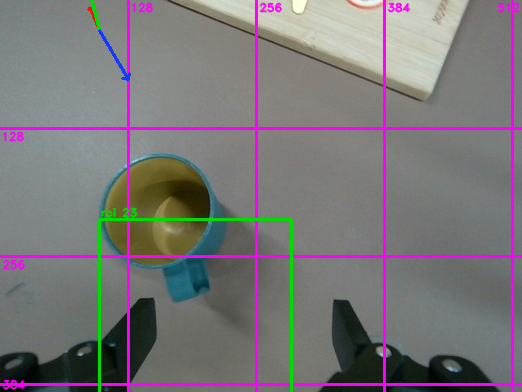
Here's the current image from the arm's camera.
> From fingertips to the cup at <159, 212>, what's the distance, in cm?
The gap is 18.6 centimetres.
